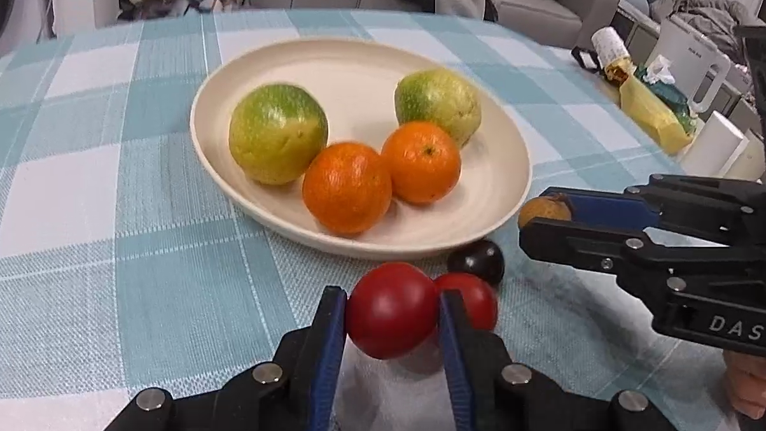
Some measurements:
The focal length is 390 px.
How much distance lies between the dark purple fruit at pixel 482,259 and the yellow packet at pixel 641,104, point to point?
Answer: roughly 23.2 inches
What width must the gripper clear to close on the red tomato at pixel 394,305?
Answer: roughly 1.2 inches
Please estimate how far the cream plate at pixel 351,75 lies from the red tomato at pixel 394,305.
Answer: roughly 8.3 inches
How far off is the dark purple fruit at pixel 482,259 from whoever took this picture?
Answer: roughly 6.5 inches
